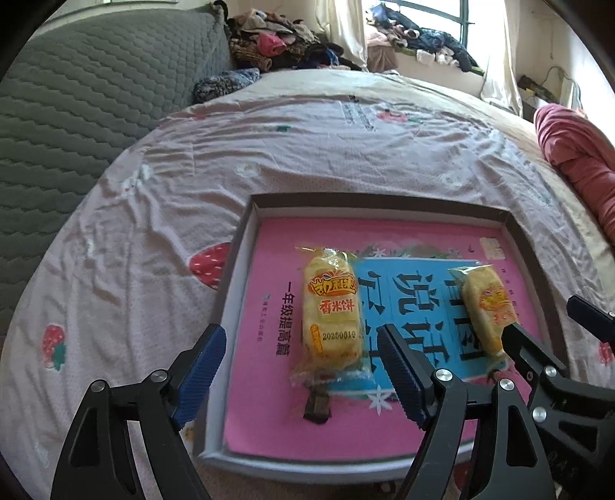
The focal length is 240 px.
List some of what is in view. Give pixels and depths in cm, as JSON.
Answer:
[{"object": "shallow cardboard tray", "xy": [246, 234], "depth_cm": 20.4}]

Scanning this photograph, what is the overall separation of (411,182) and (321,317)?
21.4 cm

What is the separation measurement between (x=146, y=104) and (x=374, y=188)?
2.469 feet

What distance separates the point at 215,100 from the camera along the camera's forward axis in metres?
0.675

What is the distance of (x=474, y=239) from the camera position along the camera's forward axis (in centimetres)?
20.9

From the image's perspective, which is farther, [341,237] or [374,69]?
[374,69]

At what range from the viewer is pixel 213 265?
0.694 ft

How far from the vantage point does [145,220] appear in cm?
25.3

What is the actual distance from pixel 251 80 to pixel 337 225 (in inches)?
40.56

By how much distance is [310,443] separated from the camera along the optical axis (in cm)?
12.2

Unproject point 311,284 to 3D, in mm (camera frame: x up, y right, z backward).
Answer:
(-15, 6, -166)

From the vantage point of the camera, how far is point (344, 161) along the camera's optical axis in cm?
28.8

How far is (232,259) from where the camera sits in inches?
7.18

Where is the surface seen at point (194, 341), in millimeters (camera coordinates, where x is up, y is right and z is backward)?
(-62, -88, -169)

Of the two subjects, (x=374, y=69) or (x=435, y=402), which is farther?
(x=374, y=69)

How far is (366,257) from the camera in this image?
0.672 feet

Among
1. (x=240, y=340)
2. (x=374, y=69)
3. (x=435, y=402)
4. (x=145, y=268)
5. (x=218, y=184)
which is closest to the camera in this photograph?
(x=435, y=402)

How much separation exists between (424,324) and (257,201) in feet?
0.609
